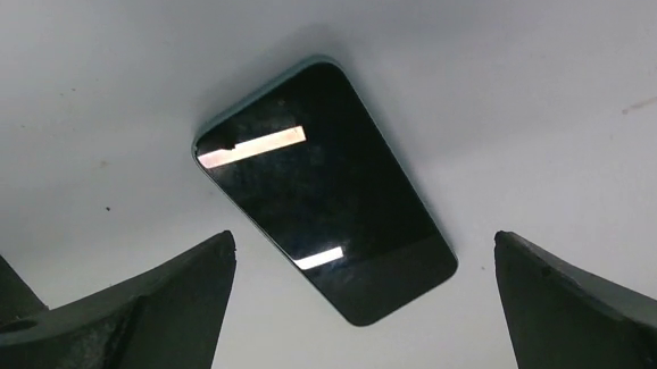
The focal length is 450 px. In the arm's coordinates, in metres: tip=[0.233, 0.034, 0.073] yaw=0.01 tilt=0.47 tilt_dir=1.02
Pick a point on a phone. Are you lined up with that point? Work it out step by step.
Phone: at (299, 156)
Where the gripper would land: (330, 173)
Gap right in the image ≈ -0.013 m
Gap up in the image ≈ 0.011 m
Image right, in the arm's axes = (cos(yaw), sin(yaw)) = (cos(0.01), sin(0.01)) = (1.000, 0.010)
Image up, in the arm's axes = (-sin(yaw), cos(yaw)) = (-0.010, 1.000)
Move = gap right · image right + gap up · image up = -0.013 · (1.000, 0.010) + 0.011 · (-0.010, 1.000) = (-0.013, 0.011) m
New position = tip + move = (0.233, 0.034) + (-0.013, 0.011) = (0.220, 0.045) m
Length of the move = √((-0.013)² + 0.011²) = 0.017 m
Lined up (within 0.02 m)? 0.017 < 0.02, so yes
